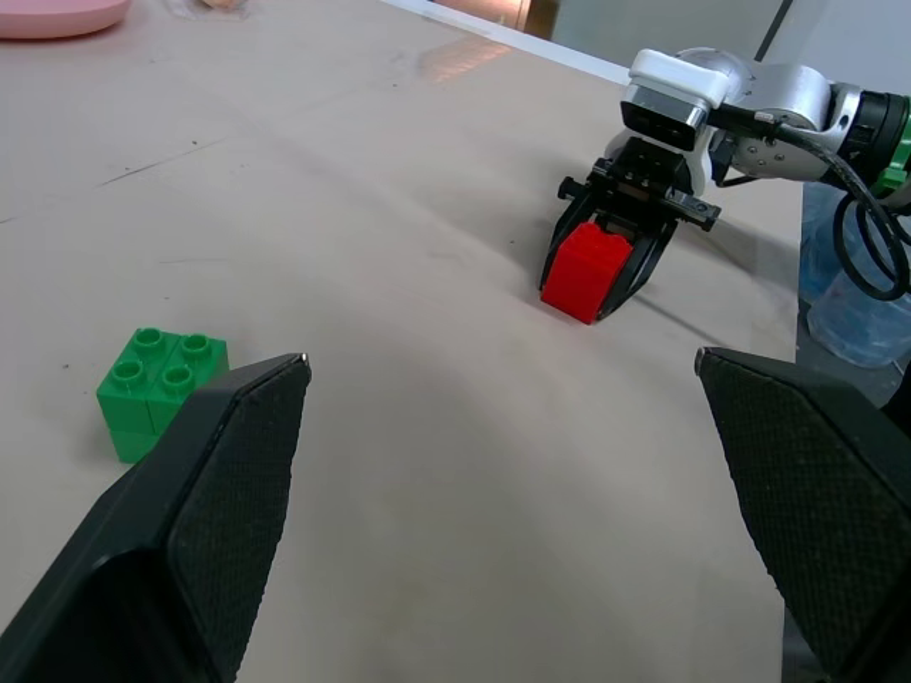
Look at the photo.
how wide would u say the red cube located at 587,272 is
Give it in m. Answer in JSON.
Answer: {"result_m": 0.032}
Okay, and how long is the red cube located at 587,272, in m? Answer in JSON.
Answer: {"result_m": 0.047}
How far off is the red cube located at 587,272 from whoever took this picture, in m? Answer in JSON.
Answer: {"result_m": 0.290}
